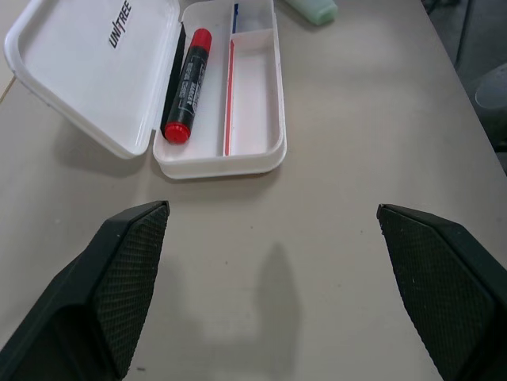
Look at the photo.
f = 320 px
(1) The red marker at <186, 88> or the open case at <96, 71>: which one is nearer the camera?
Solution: The open case.
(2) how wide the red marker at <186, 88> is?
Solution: 1.5 cm.
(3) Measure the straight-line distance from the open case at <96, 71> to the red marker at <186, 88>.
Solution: 6.1 cm.
